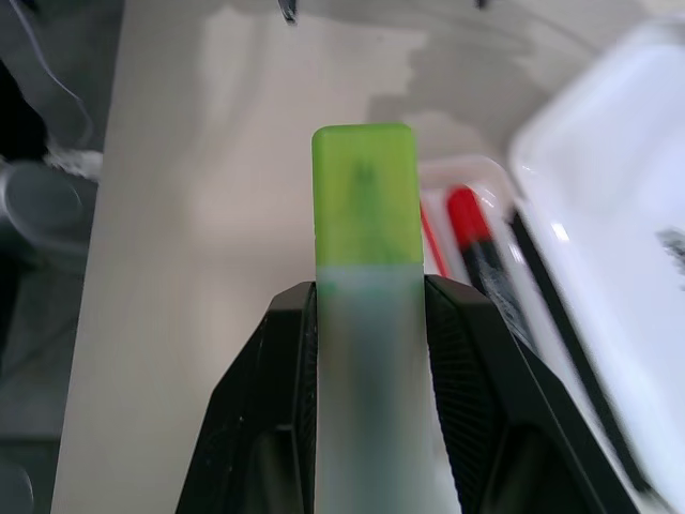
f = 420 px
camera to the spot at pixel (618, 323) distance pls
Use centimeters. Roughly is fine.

approx. 19 centimeters

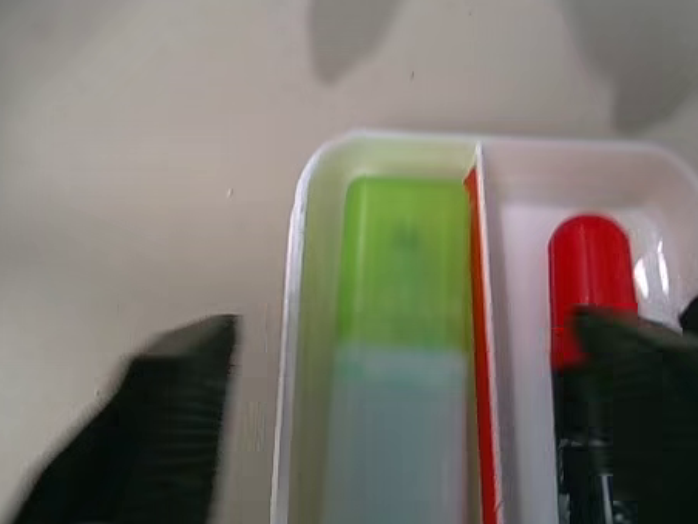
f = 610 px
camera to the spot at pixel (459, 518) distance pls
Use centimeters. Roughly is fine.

approx. 12 centimeters

